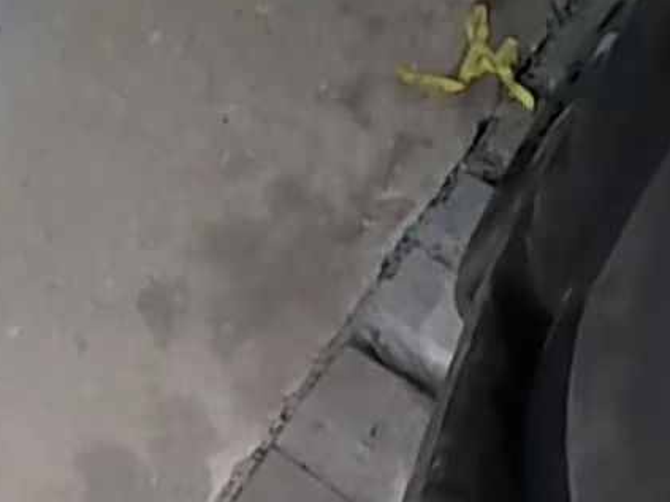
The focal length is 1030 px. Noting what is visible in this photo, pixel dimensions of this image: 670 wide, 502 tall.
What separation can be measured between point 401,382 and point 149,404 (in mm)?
305

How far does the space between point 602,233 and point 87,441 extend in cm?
72.2

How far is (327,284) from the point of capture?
127.9cm

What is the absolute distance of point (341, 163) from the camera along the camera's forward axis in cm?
134.1

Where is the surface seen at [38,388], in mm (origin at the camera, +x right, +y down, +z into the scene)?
(-342, 158, 1145)

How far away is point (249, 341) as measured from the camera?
124.4 centimetres

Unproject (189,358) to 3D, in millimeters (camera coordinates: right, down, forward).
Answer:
(-175, 129, 1216)

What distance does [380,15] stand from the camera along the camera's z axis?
4.675 ft

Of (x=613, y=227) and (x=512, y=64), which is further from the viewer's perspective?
(x=512, y=64)

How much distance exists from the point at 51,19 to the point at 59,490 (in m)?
0.636

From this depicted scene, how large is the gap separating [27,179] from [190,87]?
0.815 feet

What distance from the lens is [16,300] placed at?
118.6 centimetres

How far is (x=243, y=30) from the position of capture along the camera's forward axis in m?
1.390

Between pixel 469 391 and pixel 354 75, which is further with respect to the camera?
pixel 354 75

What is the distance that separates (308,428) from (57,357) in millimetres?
309

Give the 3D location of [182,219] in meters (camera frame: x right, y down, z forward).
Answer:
(-0.192, -0.040, 1.284)

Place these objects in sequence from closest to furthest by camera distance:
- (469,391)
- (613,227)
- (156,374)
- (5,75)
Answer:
(613,227), (469,391), (156,374), (5,75)

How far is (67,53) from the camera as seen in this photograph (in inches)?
52.91

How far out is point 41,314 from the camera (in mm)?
1190

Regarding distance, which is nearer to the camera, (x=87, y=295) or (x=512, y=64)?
(x=87, y=295)

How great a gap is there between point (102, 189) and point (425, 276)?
423mm

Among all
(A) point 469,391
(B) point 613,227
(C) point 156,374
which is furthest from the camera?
(C) point 156,374

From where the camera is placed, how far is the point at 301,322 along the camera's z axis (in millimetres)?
1258
